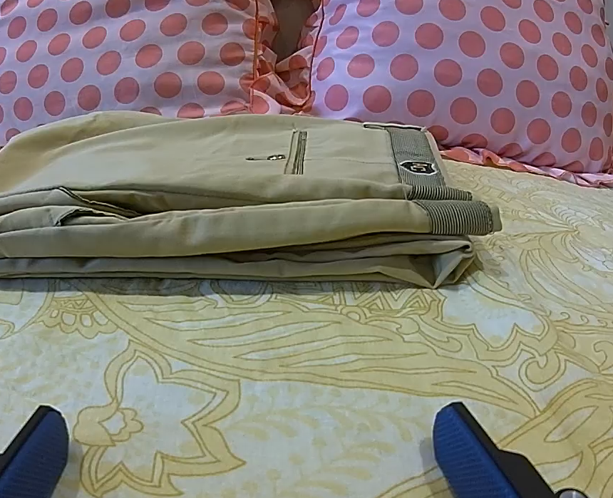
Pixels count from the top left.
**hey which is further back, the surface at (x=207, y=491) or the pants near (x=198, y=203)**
The pants near (x=198, y=203) is farther.

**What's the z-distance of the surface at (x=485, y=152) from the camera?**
40.8 cm, roughly.

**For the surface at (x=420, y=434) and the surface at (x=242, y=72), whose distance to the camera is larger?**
That would be the surface at (x=242, y=72).

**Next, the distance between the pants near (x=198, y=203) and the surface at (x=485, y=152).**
Around 33.3 cm.

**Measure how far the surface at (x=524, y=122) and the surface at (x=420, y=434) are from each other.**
Roughly 39.2 cm in a straight line.

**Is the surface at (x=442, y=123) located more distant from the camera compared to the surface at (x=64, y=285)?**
yes

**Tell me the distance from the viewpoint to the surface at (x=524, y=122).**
The depth is 39.9 cm.

